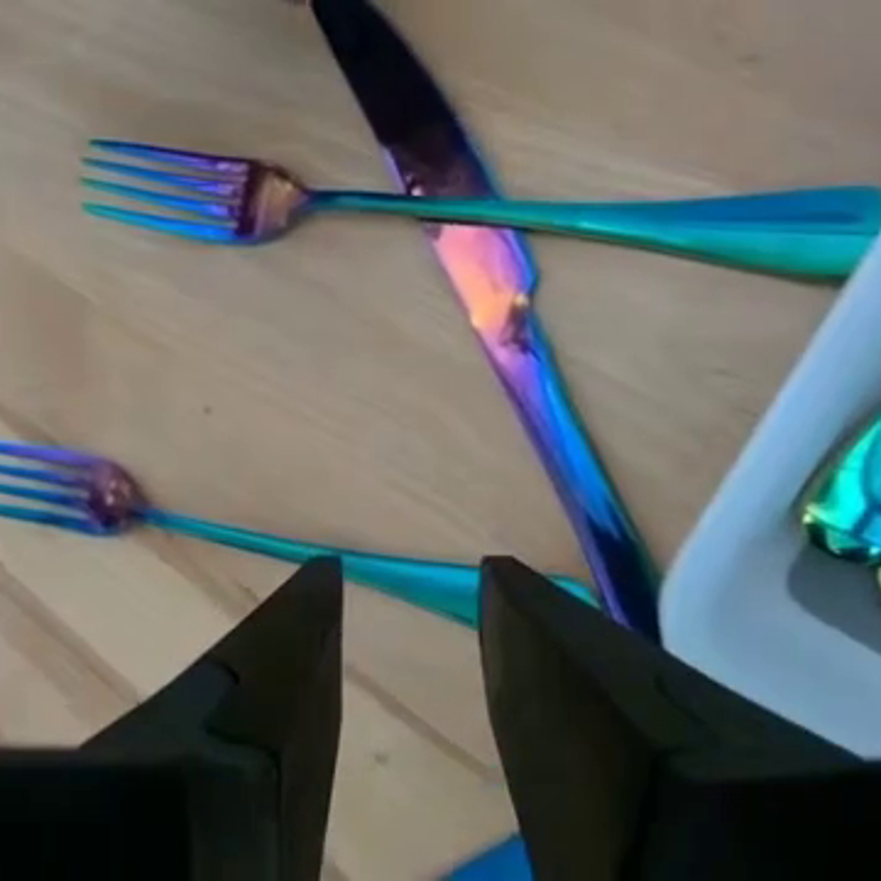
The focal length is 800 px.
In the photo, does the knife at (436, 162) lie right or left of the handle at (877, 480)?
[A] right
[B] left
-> [B]
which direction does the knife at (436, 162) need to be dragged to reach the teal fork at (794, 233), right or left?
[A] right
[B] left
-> [A]
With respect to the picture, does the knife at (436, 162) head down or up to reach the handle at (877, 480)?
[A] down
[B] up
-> [A]
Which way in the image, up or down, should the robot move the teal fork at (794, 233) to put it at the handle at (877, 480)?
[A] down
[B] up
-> [A]
